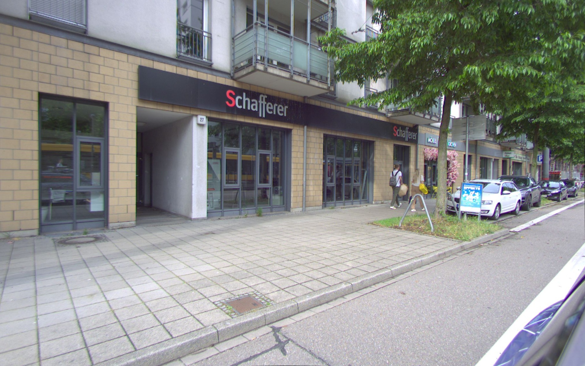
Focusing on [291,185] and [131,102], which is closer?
[131,102]

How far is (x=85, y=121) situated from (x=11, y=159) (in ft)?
14.8

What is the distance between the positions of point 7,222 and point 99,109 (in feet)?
11.2

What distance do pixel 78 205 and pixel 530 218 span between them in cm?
1578

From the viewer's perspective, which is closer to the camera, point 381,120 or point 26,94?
point 26,94

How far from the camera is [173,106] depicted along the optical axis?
8.22 metres

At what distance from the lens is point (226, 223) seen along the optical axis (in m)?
8.41

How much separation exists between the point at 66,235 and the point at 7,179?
4.97 feet

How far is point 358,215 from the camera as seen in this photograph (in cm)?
1062

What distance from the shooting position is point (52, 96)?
6.86 m

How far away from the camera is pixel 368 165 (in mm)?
14804

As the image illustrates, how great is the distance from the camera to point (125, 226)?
7.53 m

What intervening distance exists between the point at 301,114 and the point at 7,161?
8.16m

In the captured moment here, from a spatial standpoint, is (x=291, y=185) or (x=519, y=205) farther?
(x=519, y=205)

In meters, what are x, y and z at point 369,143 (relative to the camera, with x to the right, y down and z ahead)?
(3.94, -1.71, 14.80)

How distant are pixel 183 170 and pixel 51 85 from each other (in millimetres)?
3725

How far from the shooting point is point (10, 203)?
618 centimetres

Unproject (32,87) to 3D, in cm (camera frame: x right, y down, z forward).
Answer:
(-537, -186, 634)

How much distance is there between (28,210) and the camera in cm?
634

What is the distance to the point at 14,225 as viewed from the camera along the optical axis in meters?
6.20

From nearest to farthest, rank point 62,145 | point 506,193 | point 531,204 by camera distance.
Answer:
point 62,145, point 506,193, point 531,204

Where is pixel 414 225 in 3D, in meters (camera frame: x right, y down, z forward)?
(3.60, 1.26, 8.65)

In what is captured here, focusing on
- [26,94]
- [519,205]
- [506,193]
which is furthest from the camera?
[519,205]
